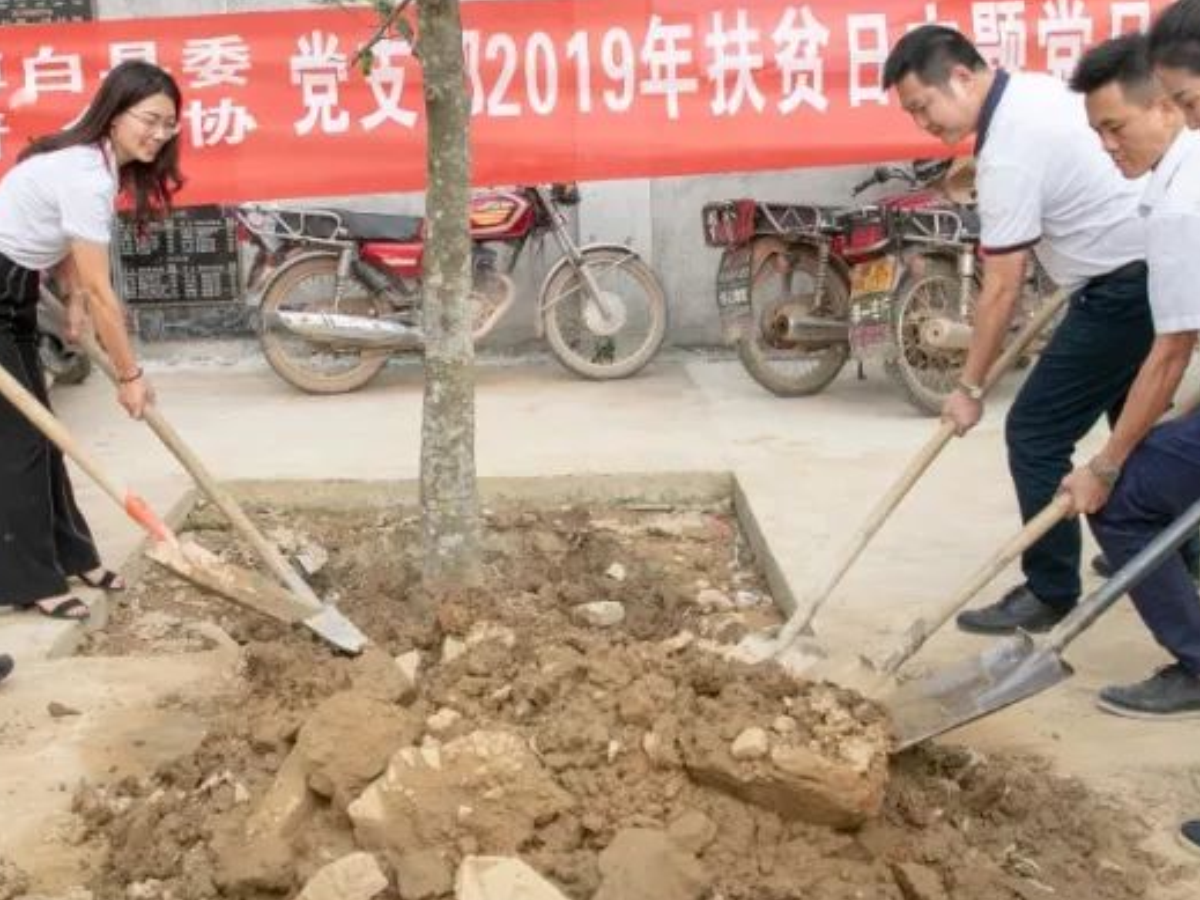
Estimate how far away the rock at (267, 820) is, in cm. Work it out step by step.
Edges: (286, 756), (249, 893)
True size ≈ 26.7 cm
Size in the image = √((286 − 249)² + (893 − 756)²) = 142 px
Focal length ≈ 1590 px
Depth = focal length × true size ÷ size in the image = 1590 × 26.7 ÷ 142 = 299.0 cm
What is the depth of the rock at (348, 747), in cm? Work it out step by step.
Edges: (319, 796), (407, 707)
True size ≈ 24.2 cm
Size in the image = √((407 − 319)² + (796 − 707)²) = 125 px
Depth = focal length × true size ÷ size in the image = 1590 × 24.2 ÷ 125 = 307.8 cm
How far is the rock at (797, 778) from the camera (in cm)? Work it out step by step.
Edges: (683, 754), (883, 800)
True size ≈ 38.1 cm
Size in the image = √((883 − 683)² + (800 − 754)²) = 205 px
Depth = focal length × true size ÷ size in the image = 1590 × 38.1 ÷ 205 = 295.5 cm
